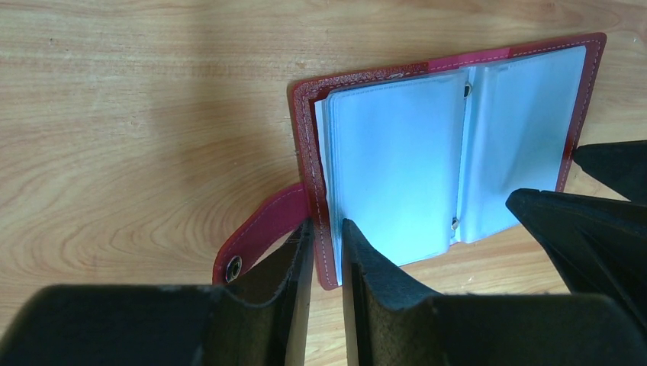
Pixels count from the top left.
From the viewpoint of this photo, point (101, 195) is one hundred sixteen millimetres away.
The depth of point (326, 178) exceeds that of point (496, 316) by one hundred seven millimetres.
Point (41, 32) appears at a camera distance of ninety-three millimetres.
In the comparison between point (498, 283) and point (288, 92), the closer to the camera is point (288, 92).
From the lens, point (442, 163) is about one hundred fifty-five millimetres away.
